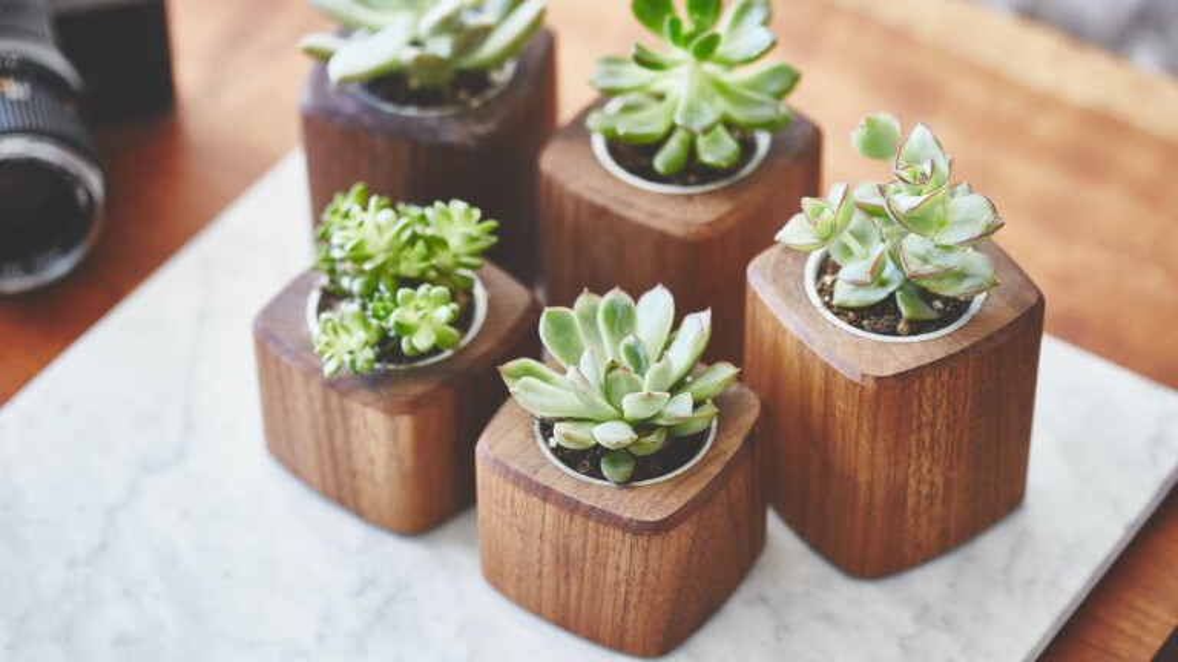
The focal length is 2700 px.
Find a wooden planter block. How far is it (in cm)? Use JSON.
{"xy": [891, 419], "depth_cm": 82.2}
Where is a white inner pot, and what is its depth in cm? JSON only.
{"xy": [867, 334], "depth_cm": 82.6}
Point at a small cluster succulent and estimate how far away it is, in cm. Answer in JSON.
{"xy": [620, 377], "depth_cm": 80.6}
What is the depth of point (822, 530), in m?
0.88
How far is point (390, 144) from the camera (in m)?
0.92
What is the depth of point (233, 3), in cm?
112.5
